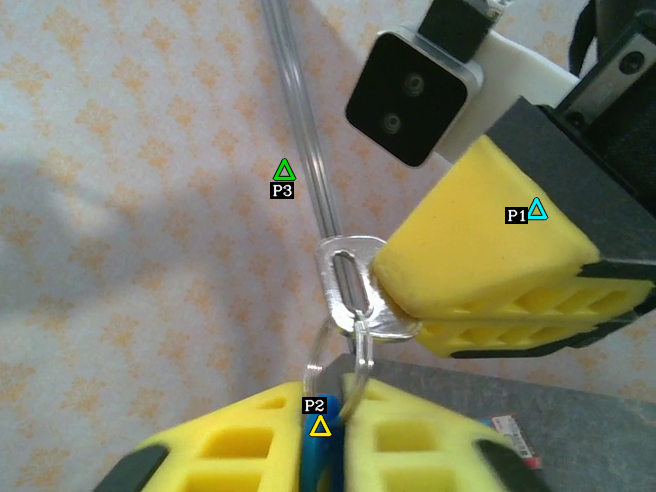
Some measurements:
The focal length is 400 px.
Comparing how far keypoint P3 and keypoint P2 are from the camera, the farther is keypoint P3.
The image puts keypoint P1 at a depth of 8 cm.
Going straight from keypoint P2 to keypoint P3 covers 82 cm.
